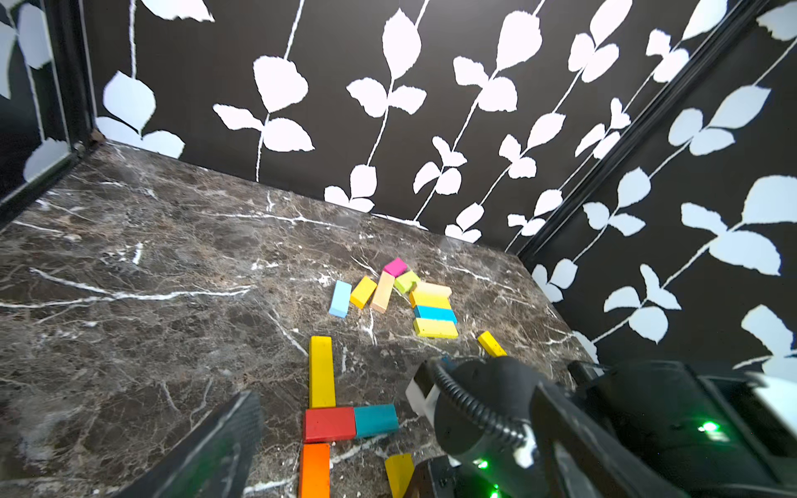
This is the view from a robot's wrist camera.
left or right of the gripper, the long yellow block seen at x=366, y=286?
It's left for the long yellow block seen at x=366, y=286.

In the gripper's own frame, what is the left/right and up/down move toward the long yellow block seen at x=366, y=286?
Aligning the claw with the long yellow block seen at x=366, y=286 in the gripper's frame takes 4.6 centimeters to the left and 21.7 centimeters down.

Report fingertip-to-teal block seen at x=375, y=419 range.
Distance is 30.7 centimeters.

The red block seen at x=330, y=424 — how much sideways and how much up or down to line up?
7.1 centimeters to the left and 24.0 centimeters down.

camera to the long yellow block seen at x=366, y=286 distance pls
The camera is 52.3 centimeters from the long yellow block seen at x=366, y=286.

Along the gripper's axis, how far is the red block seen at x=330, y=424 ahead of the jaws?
The red block seen at x=330, y=424 is 14.0 centimeters ahead.

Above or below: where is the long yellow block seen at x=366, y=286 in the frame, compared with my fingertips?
The long yellow block seen at x=366, y=286 appears above the fingertips in the frame.

